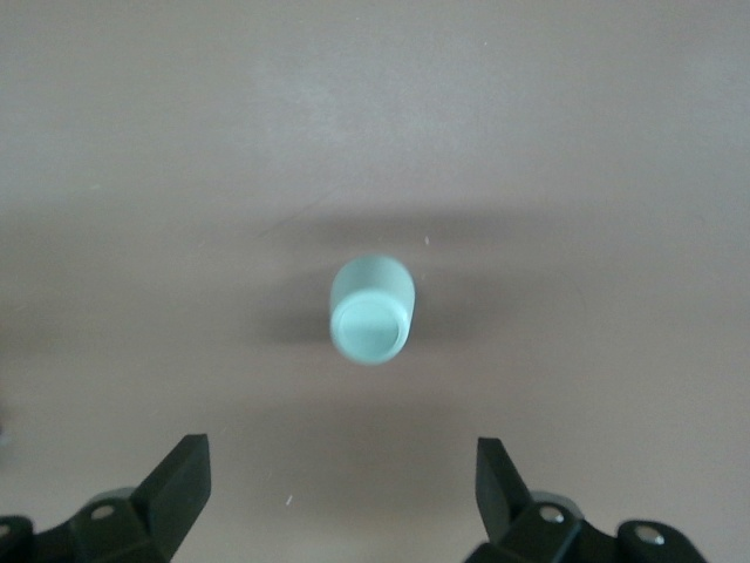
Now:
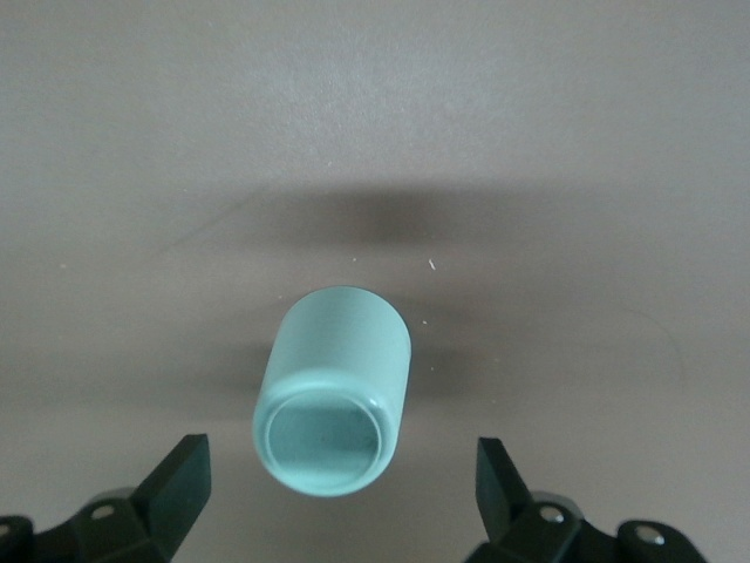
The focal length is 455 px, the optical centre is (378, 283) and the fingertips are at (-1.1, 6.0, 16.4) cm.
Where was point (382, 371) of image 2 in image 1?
[400, 295]
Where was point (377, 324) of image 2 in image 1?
[397, 273]
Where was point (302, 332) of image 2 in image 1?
[351, 276]
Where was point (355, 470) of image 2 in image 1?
[384, 344]
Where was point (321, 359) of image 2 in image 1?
[364, 284]
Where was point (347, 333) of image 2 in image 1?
[379, 276]
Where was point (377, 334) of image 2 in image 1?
[398, 279]
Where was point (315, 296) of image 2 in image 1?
[355, 260]
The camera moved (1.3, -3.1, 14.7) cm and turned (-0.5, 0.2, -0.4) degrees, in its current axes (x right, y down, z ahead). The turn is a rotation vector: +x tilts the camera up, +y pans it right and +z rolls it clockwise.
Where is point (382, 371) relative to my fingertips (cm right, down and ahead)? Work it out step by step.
Match in image 1: (400, 295)
Lens distortion: small
Without the rotation = (400, 295) rotated by (0.5, -0.2, 0.4) degrees = (398, 291)
Disparity in y = 291 − 371 = -80 px
Pixels from centre = 291 − 283 = 8 px
Depth = (focal length × move down − pixels from centre × move ahead) ÷ disparity = (455 × (-3.1) − 8 × 14.7) ÷ (-80) = (-1410.5 − 117.6) ÷ (-80) = -1528.1 ÷ (-80) = 19.1 cm
Right of the camera = (x − centre x) × depth ÷ focal length = (382 − 378) × 19.1 ÷ 455 = 0.2 cm
Down from the camera = (y − centre y) × depth ÷ focal length = (371 − 283) × 19.1 ÷ 455 = 3.7 cm
From the fingertips = (right, down, depth) − fingertips = (0.2, 3.7, 19.1) − (-1.1, 6.0, 16.4) = (1.3, -2.3, 2.7) cm
Between the fingers? no
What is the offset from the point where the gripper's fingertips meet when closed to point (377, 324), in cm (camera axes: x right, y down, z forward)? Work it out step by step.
Match in image 1: (397, 273)
Lens distortion: small
Without the rotation = (397, 273) rotated by (0.5, -0.2, 0.4) degrees = (395, 269)
Disparity in y = 269 − 324 = -55 px
Pixels from centre = 269 − 283 = -14 px
Depth = (focal length × move down − pixels from centre × move ahead) ÷ disparity = (455 × (-3.1) − (-14) × 14.7) ÷ (-55) = (-1410.5 − (-205.8)) ÷ (-55) = -1204.7 ÷ (-55) = 21.9 cm
Right of the camera = (x − centre x) × depth ÷ focal length = (377 − 378) × 21.9 ÷ 455 = 0.0 cm
Down from the camera = (y − centre y) × depth ÷ focal length = (324 − 283) × 21.9 ÷ 455 = 2.0 cm
From the fingertips = (right, down, depth) − fingertips = (0.0, 2.0, 21.9) − (-1.1, 6.0, 16.4) = (1.1, -4.0, 5.5) cm
Between the fingers? no
